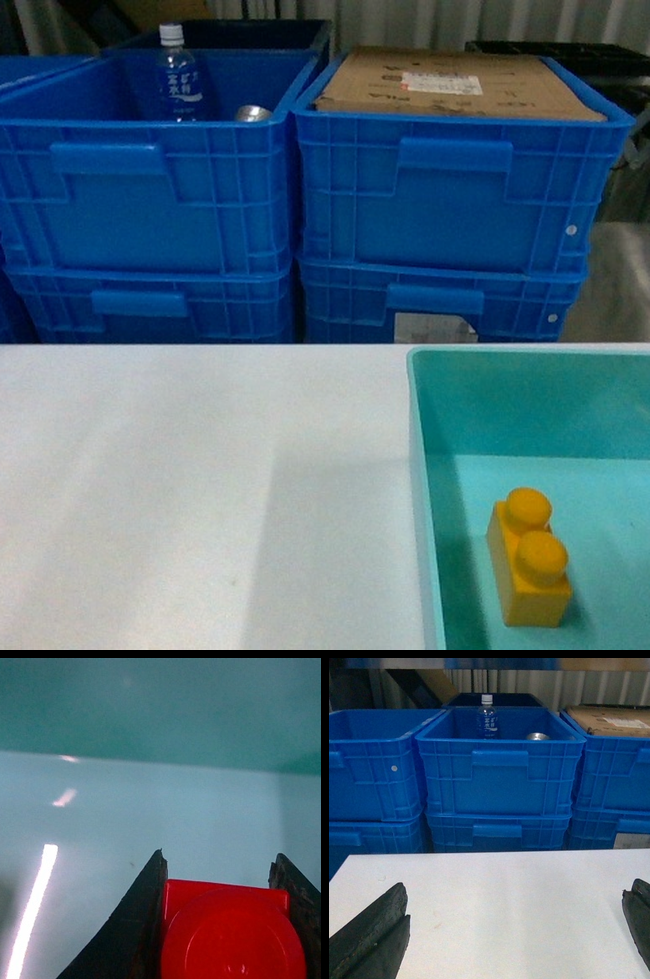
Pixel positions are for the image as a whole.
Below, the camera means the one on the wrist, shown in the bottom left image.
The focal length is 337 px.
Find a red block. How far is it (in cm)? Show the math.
Pixel: (231, 938)
Endpoints: (161, 929), (293, 929)
Size in pixels = 293 - 161 = 132 px
True size ≈ 2.8 cm
Distance = focal length · true size / size in pixels = 337 · 2.8 / 132 = 7.1 cm
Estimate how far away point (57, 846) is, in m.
0.173
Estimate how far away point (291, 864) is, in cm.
9.2
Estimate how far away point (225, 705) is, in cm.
14.7
